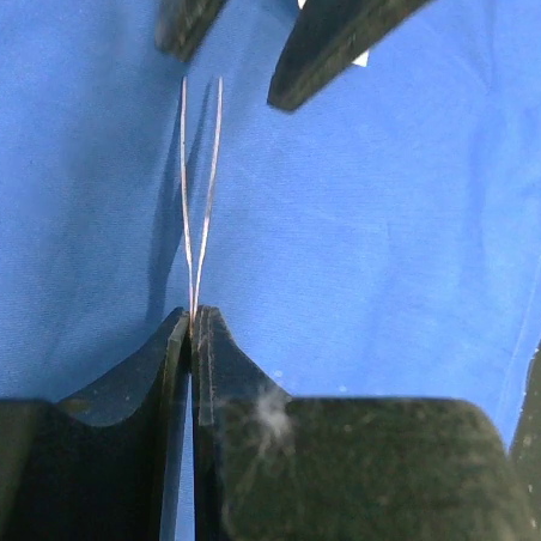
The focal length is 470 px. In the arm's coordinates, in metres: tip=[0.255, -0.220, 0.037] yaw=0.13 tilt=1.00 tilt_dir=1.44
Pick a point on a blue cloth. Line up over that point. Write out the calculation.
Blue cloth: at (391, 220)
Going straight down, the gripper lands at: (179, 316)
Gap right in the image ≈ 0.097 m
Gap up in the image ≈ 0.040 m
Image right, in the arm's axes = (cos(yaw), sin(yaw)) = (cos(0.13), sin(0.13)) = (0.992, 0.130)
Image up, in the arm's axes = (-sin(yaw), cos(yaw)) = (-0.130, 0.992)
Move = gap right × image right + gap up × image up = 0.097 × (0.992, 0.130) + 0.040 × (-0.130, 0.992) = (0.091, 0.052) m
Target = tip + move = (0.255, -0.220) + (0.091, 0.052) = (0.346, -0.168) m
Distance to move = √(0.091² + 0.052²) = 0.105 m
Lined up before the move (within 0.02 m)? 0.105 ≥ 0.02, so no
